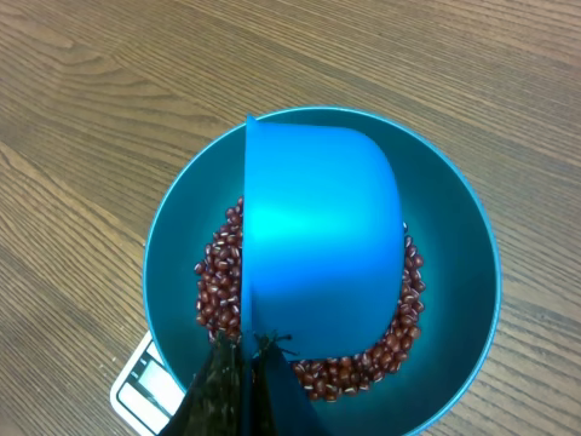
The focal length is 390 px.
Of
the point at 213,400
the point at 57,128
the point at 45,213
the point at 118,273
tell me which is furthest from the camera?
the point at 57,128

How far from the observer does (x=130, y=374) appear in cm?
25.8

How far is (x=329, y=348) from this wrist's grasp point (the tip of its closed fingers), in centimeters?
3.5

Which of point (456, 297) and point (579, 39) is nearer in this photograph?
point (456, 297)

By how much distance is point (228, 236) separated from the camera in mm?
242

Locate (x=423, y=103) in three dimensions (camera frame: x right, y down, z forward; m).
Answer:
(0.106, -0.092, 0.325)

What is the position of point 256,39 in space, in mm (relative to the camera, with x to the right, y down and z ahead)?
(-32, -164, 357)

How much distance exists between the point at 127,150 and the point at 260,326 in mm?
274

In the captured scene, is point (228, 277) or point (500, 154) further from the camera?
point (500, 154)

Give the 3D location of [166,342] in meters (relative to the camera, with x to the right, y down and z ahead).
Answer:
(-0.061, 0.060, 0.187)

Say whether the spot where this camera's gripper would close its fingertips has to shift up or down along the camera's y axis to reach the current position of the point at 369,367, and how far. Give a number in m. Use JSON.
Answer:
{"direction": "down", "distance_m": 0.046}

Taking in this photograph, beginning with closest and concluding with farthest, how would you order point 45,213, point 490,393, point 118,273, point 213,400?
point 213,400 → point 490,393 → point 118,273 → point 45,213

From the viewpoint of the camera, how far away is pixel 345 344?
4.75 inches

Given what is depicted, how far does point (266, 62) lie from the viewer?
1.145ft

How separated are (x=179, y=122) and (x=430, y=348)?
10.19 inches

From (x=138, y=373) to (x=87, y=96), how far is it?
255mm

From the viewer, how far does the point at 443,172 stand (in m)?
0.201

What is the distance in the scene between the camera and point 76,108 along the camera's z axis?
34.8 centimetres

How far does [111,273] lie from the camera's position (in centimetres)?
29.8

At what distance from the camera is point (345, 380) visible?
0.215m

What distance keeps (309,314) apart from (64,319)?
0.849 feet

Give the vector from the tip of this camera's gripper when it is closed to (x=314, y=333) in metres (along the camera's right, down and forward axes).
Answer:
(0.015, -0.001, 0.021)

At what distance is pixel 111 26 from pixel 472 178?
0.361 metres

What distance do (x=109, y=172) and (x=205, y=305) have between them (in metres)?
0.172

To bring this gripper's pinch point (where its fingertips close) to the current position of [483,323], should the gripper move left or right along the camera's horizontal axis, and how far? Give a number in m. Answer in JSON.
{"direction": "right", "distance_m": 0.092}

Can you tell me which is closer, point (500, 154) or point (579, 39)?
point (500, 154)

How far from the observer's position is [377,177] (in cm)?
11.8
